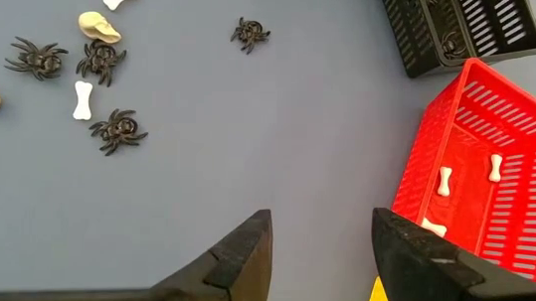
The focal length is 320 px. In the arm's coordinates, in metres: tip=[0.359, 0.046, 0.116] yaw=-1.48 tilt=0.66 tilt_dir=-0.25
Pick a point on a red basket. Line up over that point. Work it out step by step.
Red basket: pixel (490, 185)
Spot straight below the gripper: (261, 242)
Gap right in the image ≈ 0.205 m
Gap up in the image ≈ 0.053 m
Image right, in the arm's axes = (cos(yaw), sin(yaw)) = (cos(-1.48), sin(-1.48)) = (0.091, -0.996)
Image up, in the arm's axes = (-sin(yaw), cos(yaw)) = (0.996, 0.091)
Move = gap right × image right + gap up × image up = 0.205 × (0.091, -0.996) + 0.053 × (0.996, 0.091) = (0.071, -0.199) m
Target = tip + move = (0.359, 0.046) + (0.071, -0.199) = (0.430, -0.153) m
Length of the move = √(0.071² + (-0.199)²) = 0.211 m
Lined up to begin with (within 0.02 m)? 0.211 ≥ 0.02, so no
